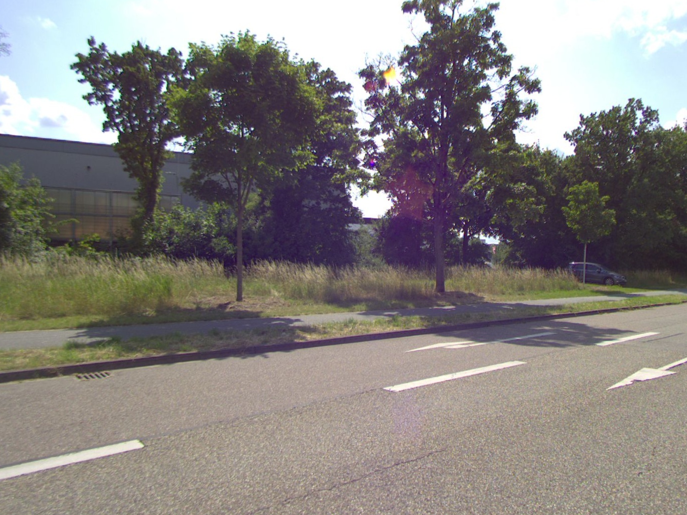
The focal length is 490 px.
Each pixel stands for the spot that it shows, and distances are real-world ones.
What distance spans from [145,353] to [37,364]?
4.60ft

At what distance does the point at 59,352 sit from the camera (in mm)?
7797

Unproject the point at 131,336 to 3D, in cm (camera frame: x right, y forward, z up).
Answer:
(-378, 905, -137)

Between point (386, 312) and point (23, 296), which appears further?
point (386, 312)

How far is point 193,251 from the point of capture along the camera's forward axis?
2606 cm

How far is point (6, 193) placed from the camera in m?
25.1

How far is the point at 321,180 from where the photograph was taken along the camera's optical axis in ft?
98.4

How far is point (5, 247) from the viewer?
25828 millimetres

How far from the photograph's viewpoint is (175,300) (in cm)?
1451

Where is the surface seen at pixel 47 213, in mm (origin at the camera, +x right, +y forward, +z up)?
(-17469, 30397, 2496)

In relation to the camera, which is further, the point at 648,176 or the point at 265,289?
the point at 648,176

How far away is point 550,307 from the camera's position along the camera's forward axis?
17.1 m

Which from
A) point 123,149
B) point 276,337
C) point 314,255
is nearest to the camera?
point 276,337

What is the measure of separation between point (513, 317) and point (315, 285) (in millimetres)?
6456

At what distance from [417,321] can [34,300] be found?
9.38 m

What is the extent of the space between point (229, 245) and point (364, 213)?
10081 mm

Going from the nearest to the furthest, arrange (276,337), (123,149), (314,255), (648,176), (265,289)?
1. (276,337)
2. (265,289)
3. (123,149)
4. (314,255)
5. (648,176)

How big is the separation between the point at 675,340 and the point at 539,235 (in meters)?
34.7

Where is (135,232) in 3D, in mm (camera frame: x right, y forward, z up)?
(-11040, 27040, 1241)

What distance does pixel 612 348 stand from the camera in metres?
9.29

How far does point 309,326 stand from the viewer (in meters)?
11.0

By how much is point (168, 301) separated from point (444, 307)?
8682mm

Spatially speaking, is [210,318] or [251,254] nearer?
[210,318]
